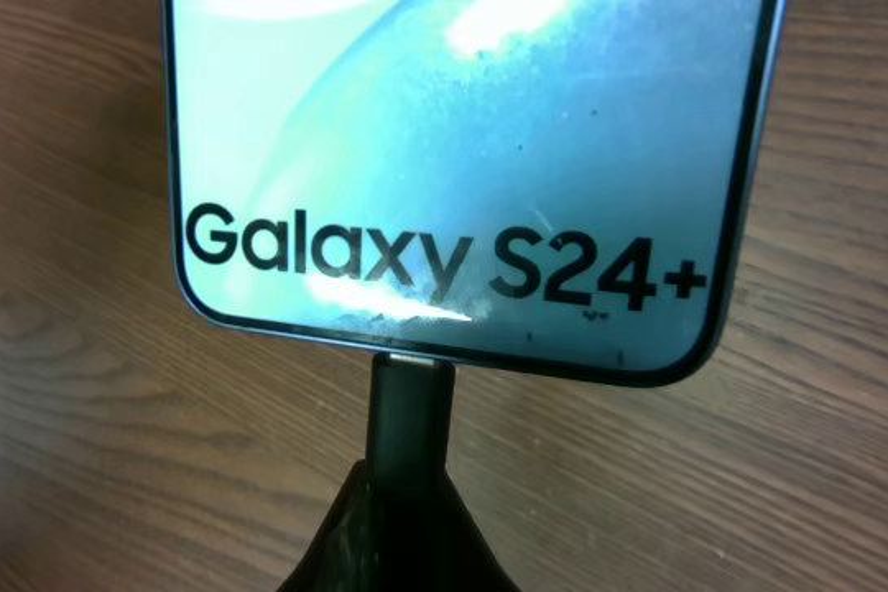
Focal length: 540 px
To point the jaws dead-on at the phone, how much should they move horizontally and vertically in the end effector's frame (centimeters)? 0.7cm right, 5.8cm up
